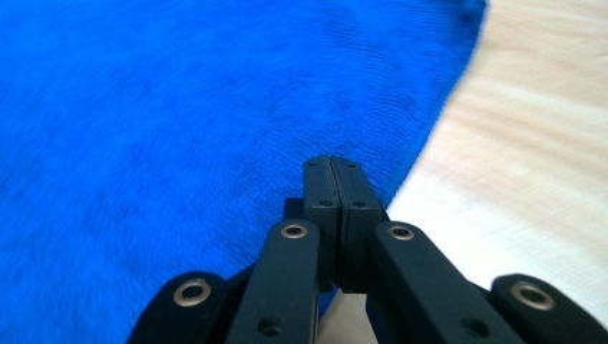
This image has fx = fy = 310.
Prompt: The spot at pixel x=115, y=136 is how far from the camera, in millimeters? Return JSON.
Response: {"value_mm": 161}

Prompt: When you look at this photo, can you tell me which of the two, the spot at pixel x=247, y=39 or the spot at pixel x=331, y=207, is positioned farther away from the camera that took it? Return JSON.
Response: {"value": "spot at pixel x=247, y=39"}

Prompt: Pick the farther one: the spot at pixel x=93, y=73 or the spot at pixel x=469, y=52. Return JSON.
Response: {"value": "spot at pixel x=93, y=73"}

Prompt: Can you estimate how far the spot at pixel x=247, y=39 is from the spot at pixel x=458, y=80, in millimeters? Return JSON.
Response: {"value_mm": 110}

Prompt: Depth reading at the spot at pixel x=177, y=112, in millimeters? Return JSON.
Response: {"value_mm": 162}

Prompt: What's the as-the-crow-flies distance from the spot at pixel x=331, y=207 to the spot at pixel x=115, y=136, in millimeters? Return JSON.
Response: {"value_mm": 137}

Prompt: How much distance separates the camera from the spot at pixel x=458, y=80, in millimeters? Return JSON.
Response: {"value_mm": 141}

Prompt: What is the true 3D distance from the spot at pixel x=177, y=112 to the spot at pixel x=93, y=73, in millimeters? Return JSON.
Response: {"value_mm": 65}

